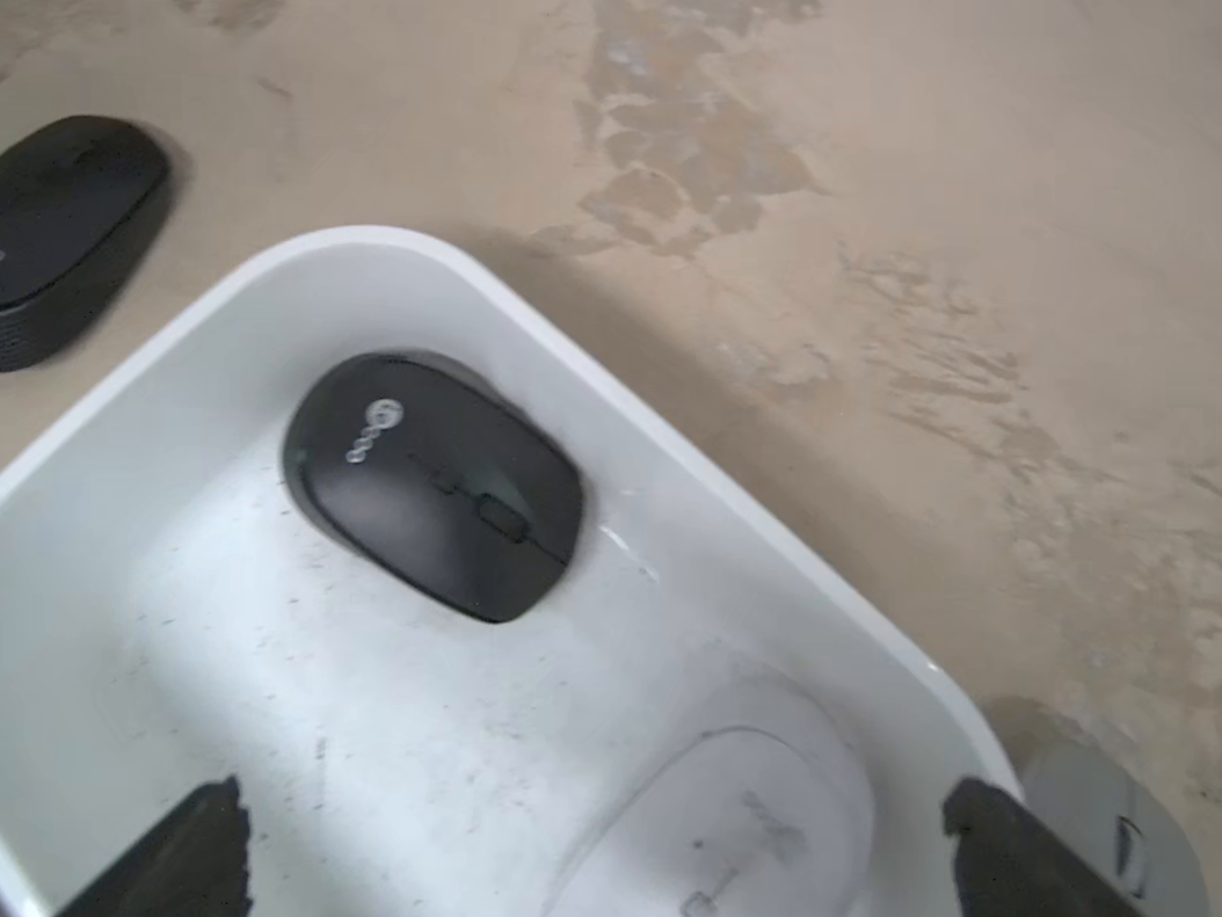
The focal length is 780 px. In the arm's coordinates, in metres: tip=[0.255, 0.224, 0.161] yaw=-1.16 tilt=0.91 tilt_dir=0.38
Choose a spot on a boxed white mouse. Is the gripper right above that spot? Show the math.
Boxed white mouse: pixel (698, 881)
Spot straight below the gripper: (578, 813)
Offset right in the picture ≈ 0.030 m
Offset up in the picture ≈ -0.014 m
Picture right, in the arm's axes = (cos(yaw), sin(yaw)) = (cos(-1.16), sin(-1.16)) = (0.399, -0.917)
Picture up, in the arm's axes = (-sin(yaw), cos(yaw)) = (0.917, 0.399)
Move = offset right * picture right + offset up * picture up = 0.030 * (0.399, -0.917) + (-0.014) * (0.917, 0.399) = (-0.001, -0.033) m
New position = tip + move = (0.255, 0.224) + (-0.001, -0.033) = (0.254, 0.191) m
Length of the move = sqrt((-0.001)^2 + (-0.033)^2) = 0.033 m
Lined up (within 0.02 m)? 0.033 >= 0.02, so no
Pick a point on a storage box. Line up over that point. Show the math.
Storage box: pixel (366, 241)
Spot straight below the gripper: (578, 813)
Offset right in the picture ≈ -0.065 m
Offset up in the picture ≈ 0.138 m
Picture right, in the arm's axes = (cos(yaw), sin(yaw)) = (cos(-1.16), sin(-1.16)) = (0.399, -0.917)
Picture up, in the arm's axes = (-sin(yaw), cos(yaw)) = (0.917, 0.399)
Move = offset right * picture right + offset up * picture up = -0.065 * (0.399, -0.917) + 0.138 * (0.917, 0.399) = (0.101, 0.115) m
New position = tip + move = (0.255, 0.224) + (0.101, 0.115) = (0.356, 0.339) m
Length of the move = sqrt(0.101^2 + 0.115^2) = 0.153 m
Lined up to begin with (within 0.02 m)? 0.153 >= 0.02, so no
